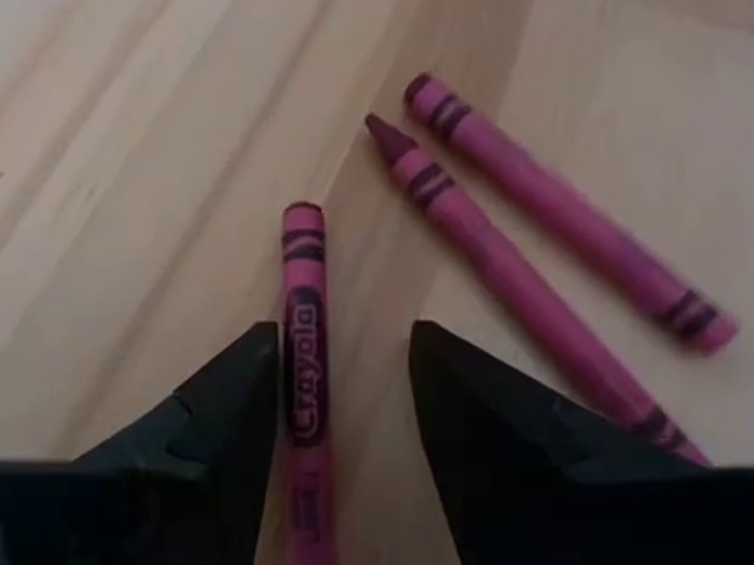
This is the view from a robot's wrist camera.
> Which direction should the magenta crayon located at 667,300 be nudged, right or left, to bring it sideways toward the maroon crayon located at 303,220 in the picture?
Left
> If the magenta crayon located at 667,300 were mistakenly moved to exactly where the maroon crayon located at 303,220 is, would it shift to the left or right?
Left
